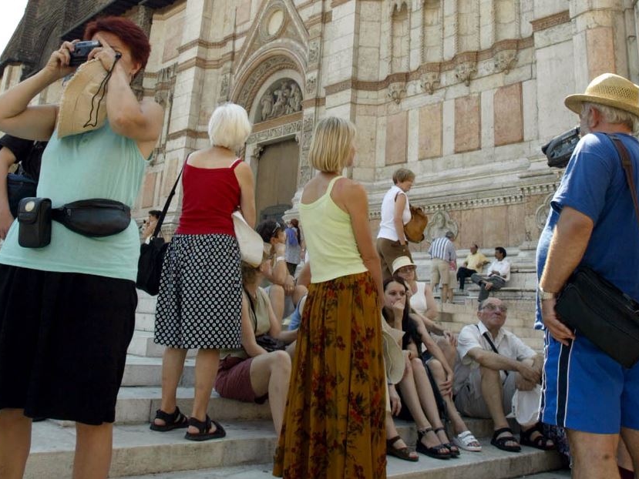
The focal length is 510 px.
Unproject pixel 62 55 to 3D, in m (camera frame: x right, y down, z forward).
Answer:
(-0.96, -0.69, 1.93)

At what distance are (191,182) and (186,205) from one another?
0.14 m

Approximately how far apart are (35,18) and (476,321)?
3322 cm

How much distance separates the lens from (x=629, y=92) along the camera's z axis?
2222 millimetres

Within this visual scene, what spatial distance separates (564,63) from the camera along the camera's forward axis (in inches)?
360

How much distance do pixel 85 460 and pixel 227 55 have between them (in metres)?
16.5

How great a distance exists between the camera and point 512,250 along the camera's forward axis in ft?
30.0

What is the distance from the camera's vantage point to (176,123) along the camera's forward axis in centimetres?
1692

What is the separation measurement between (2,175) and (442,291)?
24.9 feet

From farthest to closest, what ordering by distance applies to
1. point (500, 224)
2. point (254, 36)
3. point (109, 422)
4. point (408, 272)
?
point (254, 36)
point (500, 224)
point (408, 272)
point (109, 422)

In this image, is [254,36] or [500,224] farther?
[254,36]

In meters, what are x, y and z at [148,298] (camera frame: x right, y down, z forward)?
(-2.39, 0.82, 7.21)

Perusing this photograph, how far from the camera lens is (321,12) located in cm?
1371

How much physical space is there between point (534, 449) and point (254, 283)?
2.53 m

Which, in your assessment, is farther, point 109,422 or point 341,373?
point 341,373

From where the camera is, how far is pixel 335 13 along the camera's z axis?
1313 cm

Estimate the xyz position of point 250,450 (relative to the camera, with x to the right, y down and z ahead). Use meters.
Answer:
(-0.41, 1.24, 3.01)

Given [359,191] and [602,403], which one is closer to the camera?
[602,403]

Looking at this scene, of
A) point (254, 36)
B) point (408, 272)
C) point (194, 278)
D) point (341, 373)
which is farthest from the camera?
point (254, 36)

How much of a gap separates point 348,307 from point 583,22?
8.50 m

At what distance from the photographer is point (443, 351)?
4233 mm

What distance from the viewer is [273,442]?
3086mm

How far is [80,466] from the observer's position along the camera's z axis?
5.68 ft
